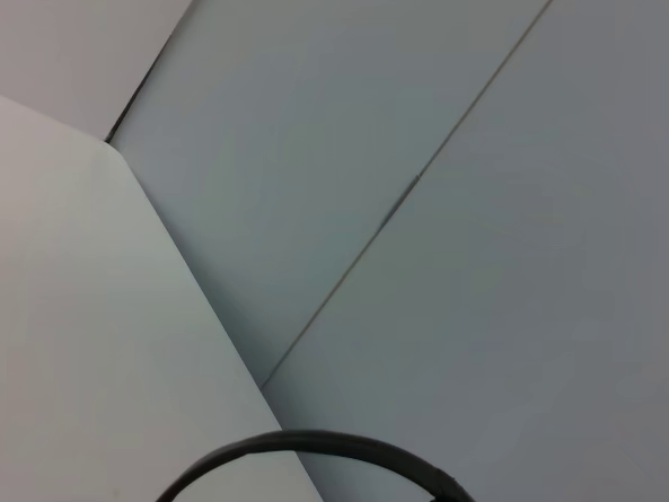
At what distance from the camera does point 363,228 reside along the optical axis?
0.528 metres

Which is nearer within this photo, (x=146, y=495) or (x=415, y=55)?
(x=146, y=495)

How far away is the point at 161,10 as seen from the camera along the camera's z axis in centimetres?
74.6

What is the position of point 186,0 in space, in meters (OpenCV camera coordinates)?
(-0.162, -0.275, 0.754)

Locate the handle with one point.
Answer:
[302, 446]

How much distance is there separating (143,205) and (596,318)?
1.537 feet

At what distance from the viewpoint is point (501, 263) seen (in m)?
0.443

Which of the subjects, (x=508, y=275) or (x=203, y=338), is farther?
(x=203, y=338)

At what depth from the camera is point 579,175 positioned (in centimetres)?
42.3

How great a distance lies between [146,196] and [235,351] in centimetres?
25.5

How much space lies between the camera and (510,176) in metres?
0.455

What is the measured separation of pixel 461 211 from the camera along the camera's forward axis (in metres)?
0.473

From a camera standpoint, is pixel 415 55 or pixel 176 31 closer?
pixel 415 55

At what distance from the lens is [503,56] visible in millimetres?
483

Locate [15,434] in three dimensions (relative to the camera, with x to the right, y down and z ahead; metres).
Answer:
(-0.156, 0.090, 0.335)

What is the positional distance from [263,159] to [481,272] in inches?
10.19

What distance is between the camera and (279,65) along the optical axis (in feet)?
2.113

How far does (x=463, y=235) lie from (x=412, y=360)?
0.304 ft
